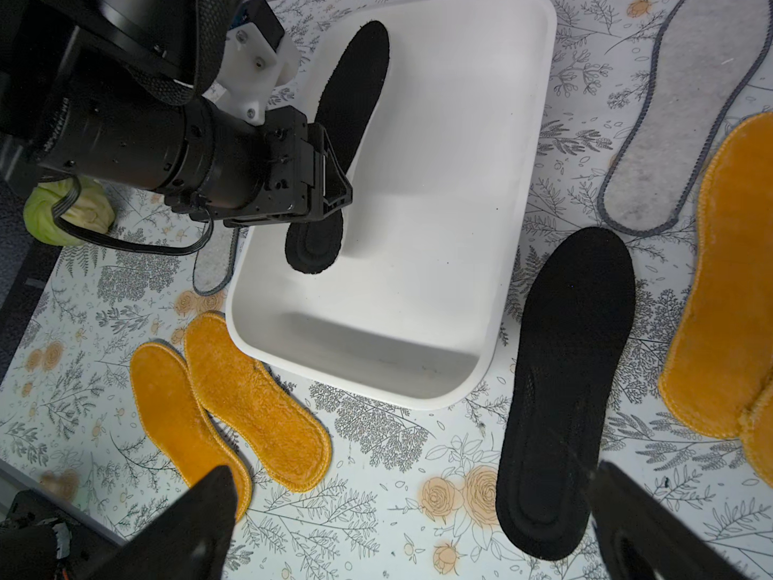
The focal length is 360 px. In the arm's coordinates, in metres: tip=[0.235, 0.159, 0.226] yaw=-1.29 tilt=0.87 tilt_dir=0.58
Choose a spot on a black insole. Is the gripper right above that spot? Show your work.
Black insole: at (357, 88)
Where the gripper would land: (499, 445)
Gap right in the picture ≈ -0.096 m
Gap up in the picture ≈ 0.284 m
Picture right, in the arm's axes = (cos(yaw), sin(yaw)) = (cos(-1.29), sin(-1.29)) = (0.277, -0.961)
Picture up, in the arm's axes = (-sin(yaw), cos(yaw)) = (0.961, 0.277)
Move = gap right × picture right + gap up × picture up = -0.096 × (0.277, -0.961) + 0.284 × (0.961, 0.277) = (0.246, 0.171) m
Target = tip + move = (0.235, 0.159) + (0.246, 0.171) = (0.481, 0.330) m
Distance to move = √(0.246² + 0.171²) = 0.300 m
Lined up (within 0.02 m)? 0.300 ≥ 0.02, so no
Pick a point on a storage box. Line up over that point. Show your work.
Storage box: at (446, 268)
Where the gripper would land: (499, 445)
Gap right in the picture ≈ -0.038 m
Gap up in the picture ≈ 0.143 m
Picture right, in the arm's axes = (cos(yaw), sin(yaw)) = (cos(-1.29), sin(-1.29)) = (0.277, -0.961)
Picture up, in the arm's axes = (-sin(yaw), cos(yaw)) = (0.961, 0.277)
Move = gap right × picture right + gap up × picture up = -0.038 × (0.277, -0.961) + 0.143 × (0.961, 0.277) = (0.127, 0.076) m
Target = tip + move = (0.235, 0.159) + (0.127, 0.076) = (0.362, 0.235) m
Distance to move = √(0.127² + 0.076²) = 0.148 m
Already lined up (within 0.02 m)? 0.148 ≥ 0.02, so no
